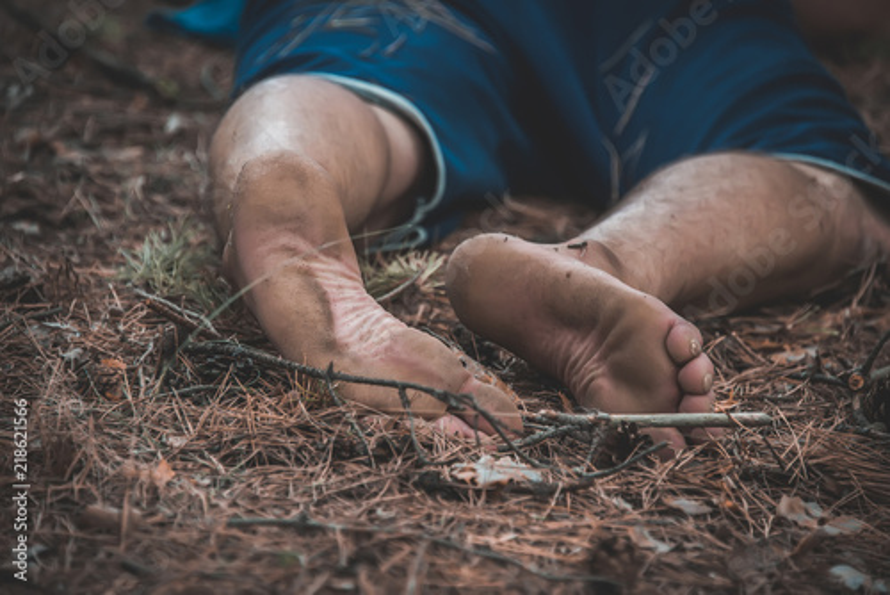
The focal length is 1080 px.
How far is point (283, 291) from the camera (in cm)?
76.5
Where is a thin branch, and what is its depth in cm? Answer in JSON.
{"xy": [362, 380], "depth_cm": 74.1}
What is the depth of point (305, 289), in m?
0.766
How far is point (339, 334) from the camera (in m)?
0.758
